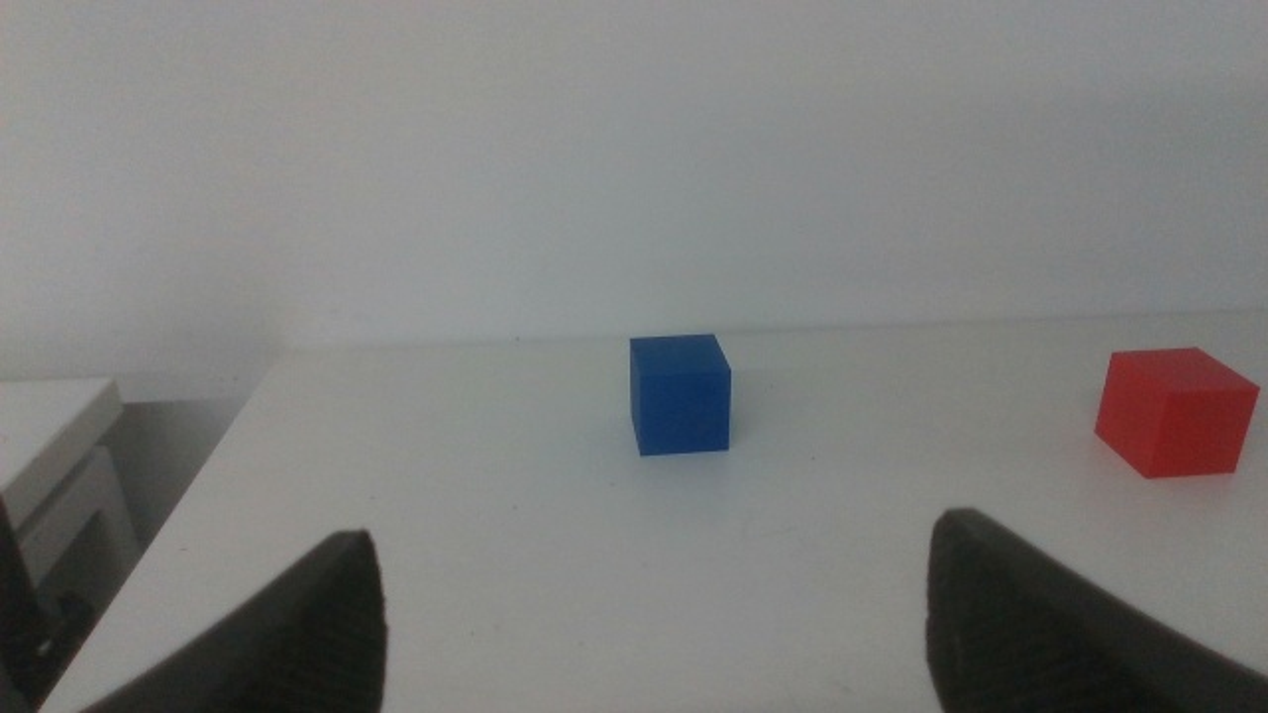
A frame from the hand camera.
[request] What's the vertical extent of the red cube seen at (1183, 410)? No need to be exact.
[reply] 5 cm
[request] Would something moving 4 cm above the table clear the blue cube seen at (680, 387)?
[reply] no
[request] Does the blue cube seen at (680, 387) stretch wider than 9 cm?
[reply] no
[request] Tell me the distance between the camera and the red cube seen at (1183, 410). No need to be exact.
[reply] 45 cm
